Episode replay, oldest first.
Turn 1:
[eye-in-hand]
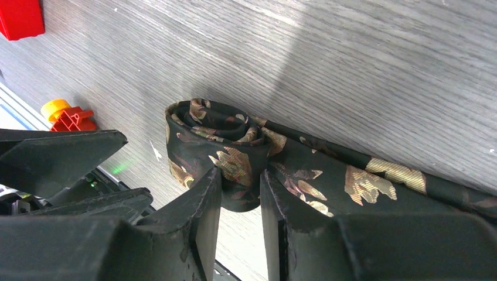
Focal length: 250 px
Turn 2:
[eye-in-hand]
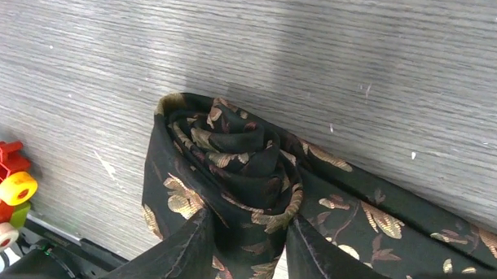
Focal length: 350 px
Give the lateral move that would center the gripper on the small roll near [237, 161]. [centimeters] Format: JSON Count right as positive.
{"right_cm": -0.4}

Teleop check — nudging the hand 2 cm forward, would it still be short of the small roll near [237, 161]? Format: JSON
{"value": false}

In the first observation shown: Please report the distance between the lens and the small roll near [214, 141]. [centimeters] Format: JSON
{"value_cm": 13.8}

